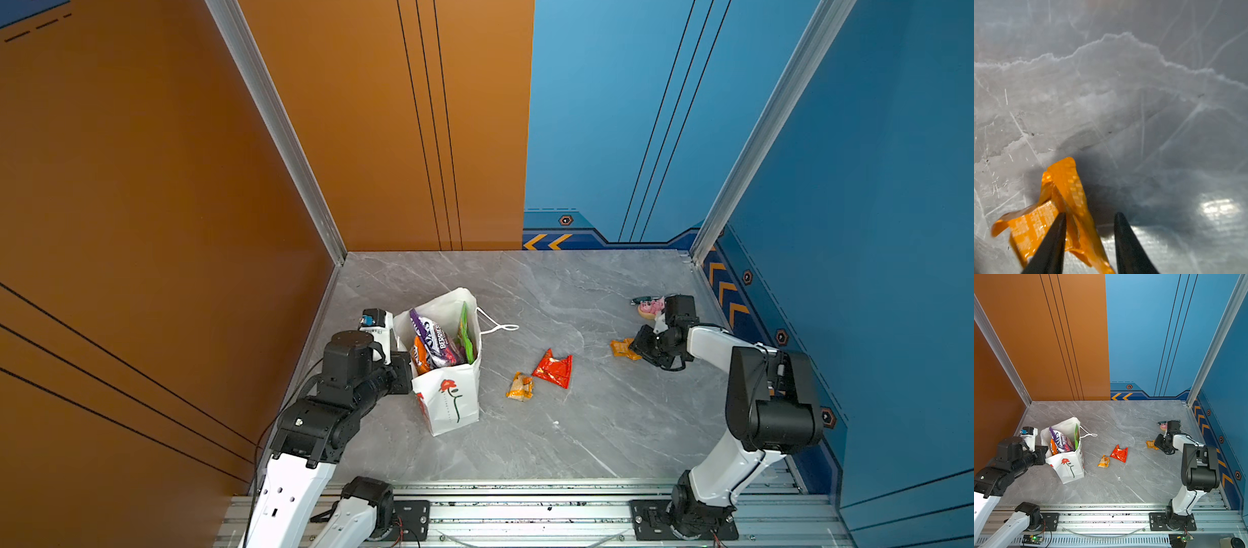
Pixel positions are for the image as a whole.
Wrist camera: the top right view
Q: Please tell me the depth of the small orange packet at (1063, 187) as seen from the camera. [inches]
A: 3.3 inches.
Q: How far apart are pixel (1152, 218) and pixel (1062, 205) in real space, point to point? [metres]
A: 0.054 metres.
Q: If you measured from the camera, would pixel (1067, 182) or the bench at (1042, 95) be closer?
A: Pixel (1067, 182).
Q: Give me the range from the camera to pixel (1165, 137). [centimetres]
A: 8.8 centimetres.
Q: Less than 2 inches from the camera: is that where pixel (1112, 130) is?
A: No.
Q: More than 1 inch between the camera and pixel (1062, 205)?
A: Yes.
